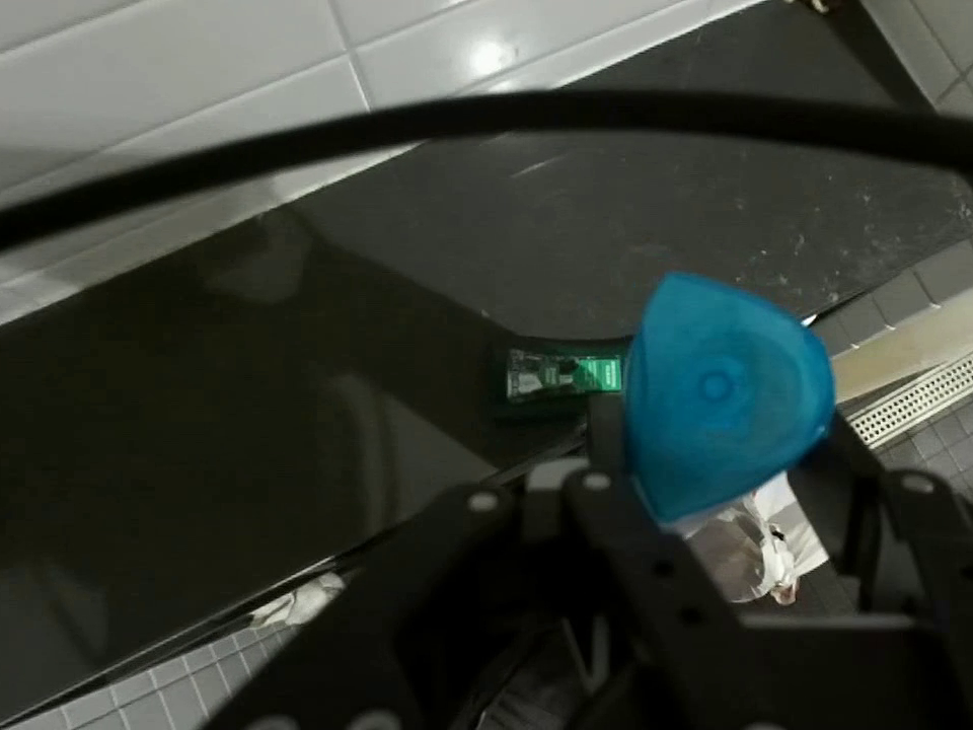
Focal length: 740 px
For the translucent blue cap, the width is 4 cm.
